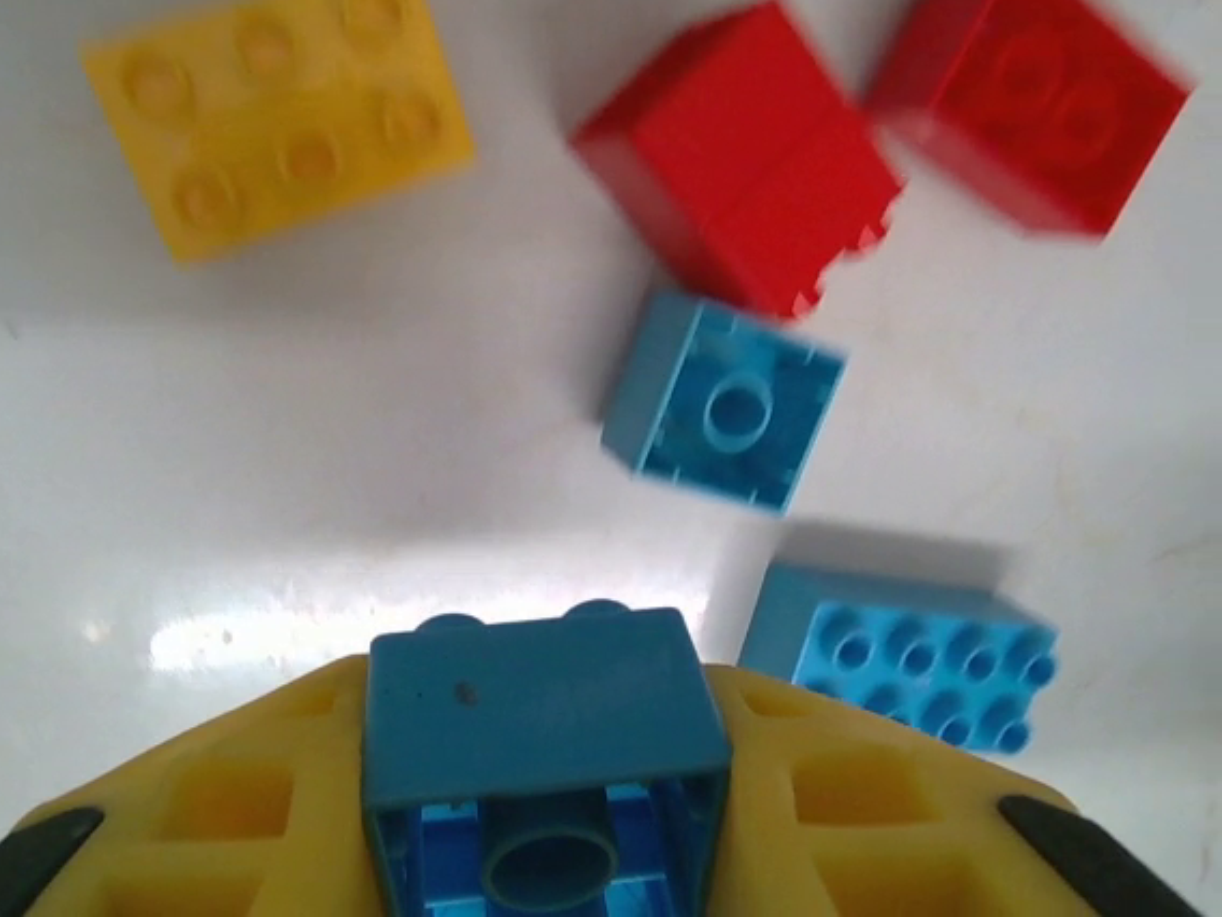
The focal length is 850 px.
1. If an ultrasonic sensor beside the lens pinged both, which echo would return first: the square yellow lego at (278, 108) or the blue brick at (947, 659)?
the square yellow lego
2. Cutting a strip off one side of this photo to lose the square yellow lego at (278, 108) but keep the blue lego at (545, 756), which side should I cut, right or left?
left
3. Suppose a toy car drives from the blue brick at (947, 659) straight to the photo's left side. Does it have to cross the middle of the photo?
yes
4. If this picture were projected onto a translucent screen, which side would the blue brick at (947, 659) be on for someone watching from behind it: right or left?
left
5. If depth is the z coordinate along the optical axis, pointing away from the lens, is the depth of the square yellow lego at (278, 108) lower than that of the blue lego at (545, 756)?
no
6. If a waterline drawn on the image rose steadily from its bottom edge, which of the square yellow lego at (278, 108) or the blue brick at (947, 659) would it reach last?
the square yellow lego
